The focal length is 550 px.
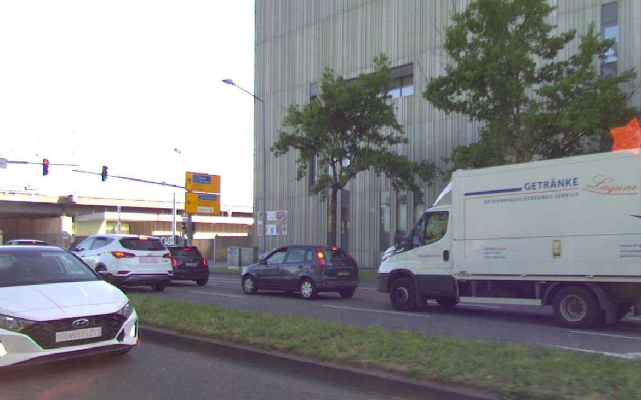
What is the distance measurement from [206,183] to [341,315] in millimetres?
26938

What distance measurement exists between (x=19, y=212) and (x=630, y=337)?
7181cm

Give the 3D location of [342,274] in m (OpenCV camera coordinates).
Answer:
(0.61, 1.93, 14.27)

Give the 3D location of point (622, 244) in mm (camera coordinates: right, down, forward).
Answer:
(4834, 676, 8312)

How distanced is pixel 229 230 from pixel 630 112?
60.2 m

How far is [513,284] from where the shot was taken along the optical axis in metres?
10.3

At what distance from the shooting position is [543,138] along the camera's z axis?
19.1m

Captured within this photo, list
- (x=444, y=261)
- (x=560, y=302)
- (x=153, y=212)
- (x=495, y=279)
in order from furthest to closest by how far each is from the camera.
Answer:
(x=153, y=212), (x=444, y=261), (x=495, y=279), (x=560, y=302)

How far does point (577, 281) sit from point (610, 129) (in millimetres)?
10609

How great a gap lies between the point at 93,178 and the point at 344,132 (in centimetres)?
1475

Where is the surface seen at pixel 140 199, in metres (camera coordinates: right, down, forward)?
(-23.30, 0.03, 74.17)

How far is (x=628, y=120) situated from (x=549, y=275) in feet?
37.3

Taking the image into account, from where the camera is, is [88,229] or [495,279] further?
[88,229]

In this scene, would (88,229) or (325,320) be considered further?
(88,229)

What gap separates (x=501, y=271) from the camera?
9784 mm

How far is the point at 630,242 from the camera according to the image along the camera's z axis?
8242mm

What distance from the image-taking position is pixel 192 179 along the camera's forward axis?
118 feet

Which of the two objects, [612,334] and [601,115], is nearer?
[612,334]

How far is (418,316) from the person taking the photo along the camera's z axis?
11.1 m

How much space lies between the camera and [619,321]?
9.84 m

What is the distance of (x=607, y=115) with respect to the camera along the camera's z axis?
17.8 m

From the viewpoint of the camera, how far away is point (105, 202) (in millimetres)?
72405

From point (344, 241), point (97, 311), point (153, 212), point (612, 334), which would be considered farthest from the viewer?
point (153, 212)
